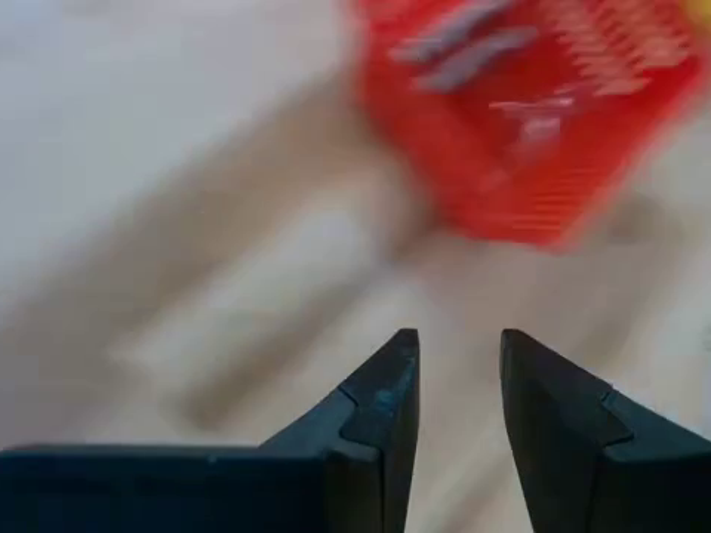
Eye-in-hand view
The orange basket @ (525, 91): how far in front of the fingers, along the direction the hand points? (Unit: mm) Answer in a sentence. To be level with the orange basket @ (525, 91), the gripper must still advance 165mm.
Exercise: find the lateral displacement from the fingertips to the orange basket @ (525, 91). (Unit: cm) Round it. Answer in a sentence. Seen from the wrist camera, the orange basket @ (525, 91) is offset from the fingertips by 4cm to the right.
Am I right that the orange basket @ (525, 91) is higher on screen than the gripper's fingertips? Yes.
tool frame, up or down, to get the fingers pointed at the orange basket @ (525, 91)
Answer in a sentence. In the gripper's frame, the vertical direction toward the orange basket @ (525, 91) is up.
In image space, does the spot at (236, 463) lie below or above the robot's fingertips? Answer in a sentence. In the 2D image, the spot at (236, 463) is below the robot's fingertips.
